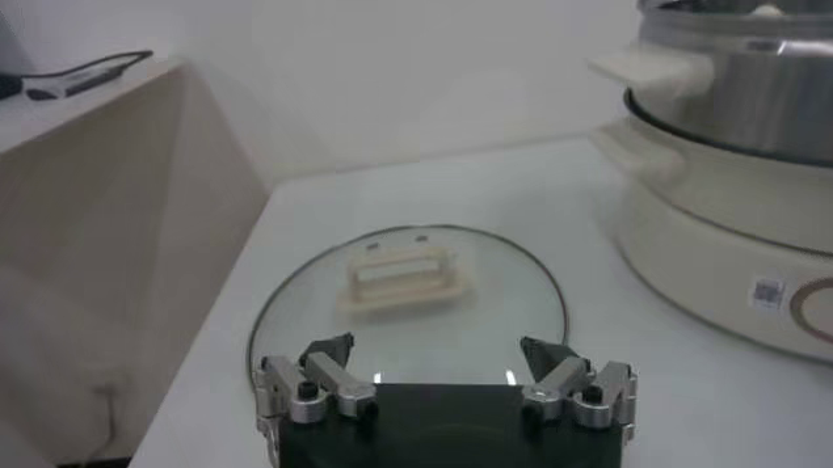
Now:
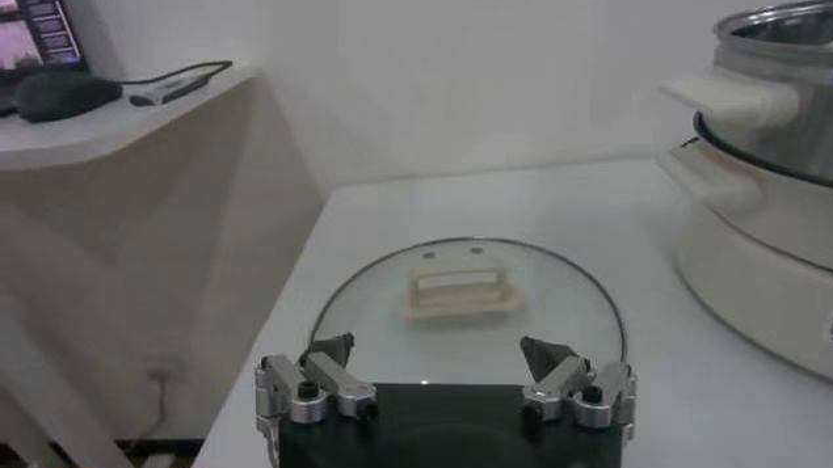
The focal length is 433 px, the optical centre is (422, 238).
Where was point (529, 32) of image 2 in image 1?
[465, 13]
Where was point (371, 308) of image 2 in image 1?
[314, 305]
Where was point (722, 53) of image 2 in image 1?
[645, 27]
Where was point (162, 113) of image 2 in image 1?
[66, 108]
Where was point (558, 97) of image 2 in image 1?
[498, 79]
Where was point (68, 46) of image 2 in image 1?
out of view
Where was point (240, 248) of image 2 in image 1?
[181, 251]
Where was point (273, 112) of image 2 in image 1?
[204, 104]
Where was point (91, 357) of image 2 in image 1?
[23, 379]
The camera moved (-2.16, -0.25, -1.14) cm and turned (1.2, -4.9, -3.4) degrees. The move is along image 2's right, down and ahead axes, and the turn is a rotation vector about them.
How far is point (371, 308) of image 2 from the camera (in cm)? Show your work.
In image 1: (314, 305)
Lens distortion: small
With the camera's turn undone = (314, 305) rotated by (-1.2, 4.9, 3.4) degrees = (348, 308)
Parallax in x = 348 - 371 = -23 px
Pixels from centre = 348 - 422 = -74 px
Depth = (focal length × move right - pixels from centre × move ahead) / parallax = (433 × (-2.16) - (-74) × (-1.14)) / (-23) = (-935.28 - 84.36) / (-23) = -1019.64 / (-23) = 44.3 cm
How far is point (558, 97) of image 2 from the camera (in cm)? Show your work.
In image 1: (498, 79)
Lens distortion: small
With the camera's turn undone = (498, 79) rotated by (-1.2, 4.9, 3.4) degrees = (545, 92)
Parallax in x = 545 - 558 = -13 px
Pixels from centre = 545 - 422 = 123 px
Depth = (focal length × move right - pixels from centre × move ahead) / parallax = (433 × (-2.16) - 123 × (-1.14)) / (-13) = (-935.28 - (-140.22)) / (-13) = -795.06 / (-13) = 61.2 cm
